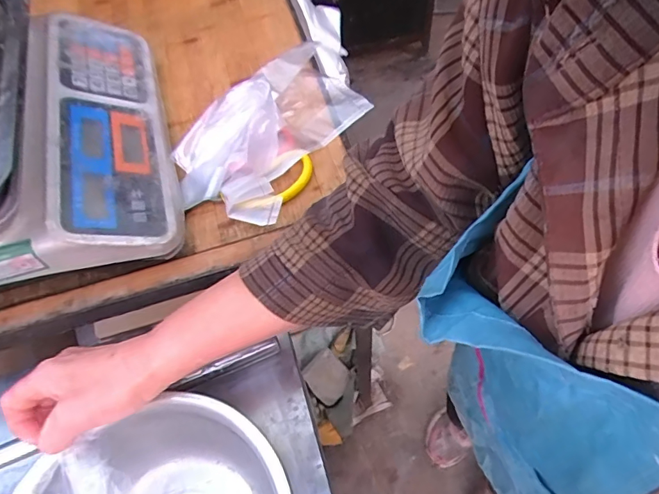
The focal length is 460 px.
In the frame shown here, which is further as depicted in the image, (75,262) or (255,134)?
(255,134)

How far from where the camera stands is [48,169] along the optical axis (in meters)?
0.40

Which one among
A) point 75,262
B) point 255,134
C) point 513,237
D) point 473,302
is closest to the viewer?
point 513,237

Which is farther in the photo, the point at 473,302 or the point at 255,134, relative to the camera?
the point at 255,134

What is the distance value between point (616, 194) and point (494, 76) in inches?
3.60

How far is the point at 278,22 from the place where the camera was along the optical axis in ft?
2.04

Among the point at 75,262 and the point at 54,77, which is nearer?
the point at 75,262

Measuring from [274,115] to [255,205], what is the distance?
0.309 ft

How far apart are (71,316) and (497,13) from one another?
41.5cm

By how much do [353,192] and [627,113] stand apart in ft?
0.62

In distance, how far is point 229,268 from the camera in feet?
1.42

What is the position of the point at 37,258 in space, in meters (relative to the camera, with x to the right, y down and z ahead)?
(-0.228, 0.009, 0.380)

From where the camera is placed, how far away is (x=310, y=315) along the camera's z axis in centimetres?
35.7

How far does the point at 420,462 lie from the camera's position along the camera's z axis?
110.3cm

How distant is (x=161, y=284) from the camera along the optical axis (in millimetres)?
434

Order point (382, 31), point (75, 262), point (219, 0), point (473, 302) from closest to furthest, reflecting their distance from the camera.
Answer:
1. point (473, 302)
2. point (75, 262)
3. point (219, 0)
4. point (382, 31)

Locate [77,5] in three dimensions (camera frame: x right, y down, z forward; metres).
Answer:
(-0.358, -0.346, 0.689)

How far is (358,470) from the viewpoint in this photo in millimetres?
1080

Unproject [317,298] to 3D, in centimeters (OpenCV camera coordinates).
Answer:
(-0.8, 3.9, 34.7)

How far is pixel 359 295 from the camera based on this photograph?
35.8 cm

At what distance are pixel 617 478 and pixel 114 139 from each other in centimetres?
46.9

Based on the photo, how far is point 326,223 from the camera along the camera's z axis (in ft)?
1.14

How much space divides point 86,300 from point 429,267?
307mm
